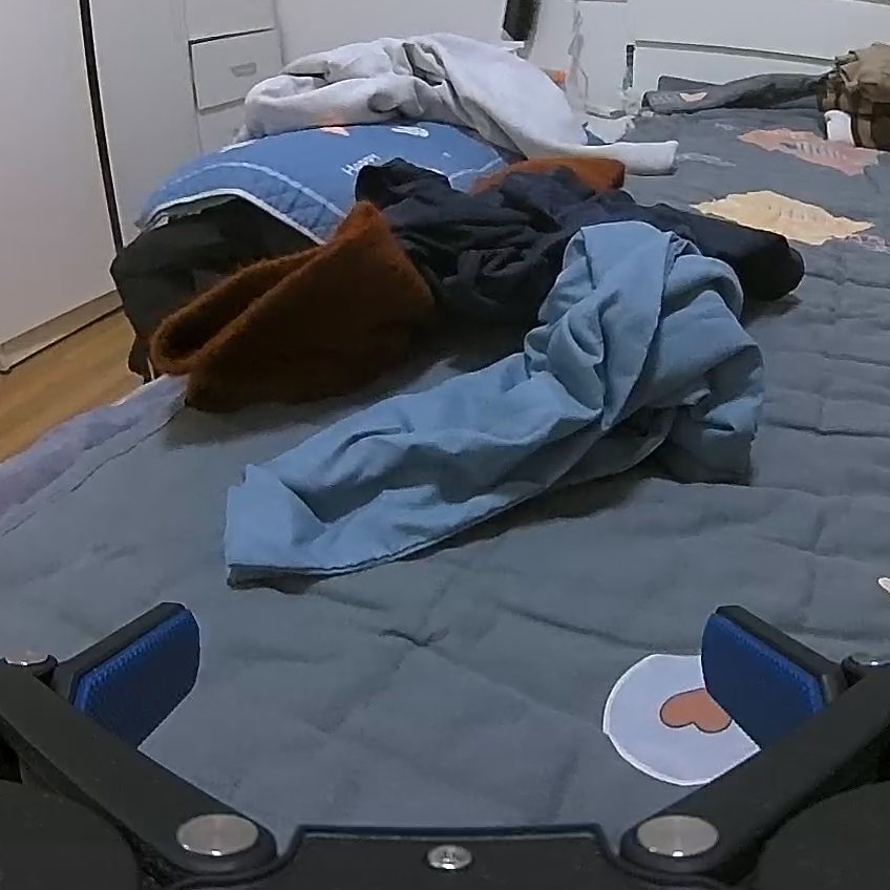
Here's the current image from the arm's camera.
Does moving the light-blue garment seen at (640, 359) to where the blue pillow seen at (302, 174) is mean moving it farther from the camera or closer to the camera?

Farther

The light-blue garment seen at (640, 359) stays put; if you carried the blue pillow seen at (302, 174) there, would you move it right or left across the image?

Right

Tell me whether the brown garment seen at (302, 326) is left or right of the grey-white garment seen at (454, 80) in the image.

Left

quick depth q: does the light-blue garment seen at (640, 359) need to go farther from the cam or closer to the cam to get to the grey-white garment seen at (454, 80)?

Farther

